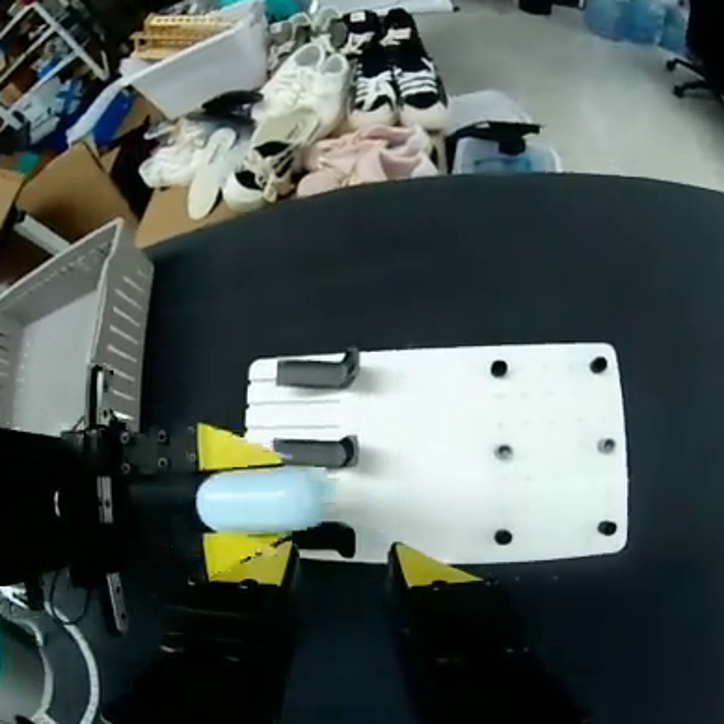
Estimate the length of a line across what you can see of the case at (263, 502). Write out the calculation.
Physical size ~ 2.2 cm
Edge pixels: (263, 469), (263, 533)
Size in the image = 533 - 469 = 64 px
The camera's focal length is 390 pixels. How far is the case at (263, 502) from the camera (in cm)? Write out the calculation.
Distance = focal length * physical size / size in the image = 390 * 2.2 / 64 = 13.4 cm
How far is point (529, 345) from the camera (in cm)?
27.2
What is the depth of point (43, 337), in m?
0.455
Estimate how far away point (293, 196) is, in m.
0.678
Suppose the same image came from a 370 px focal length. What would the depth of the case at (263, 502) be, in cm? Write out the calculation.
Distance = focal length * physical size / size in the image = 370 * 2.2 / 64 = 12.7 cm
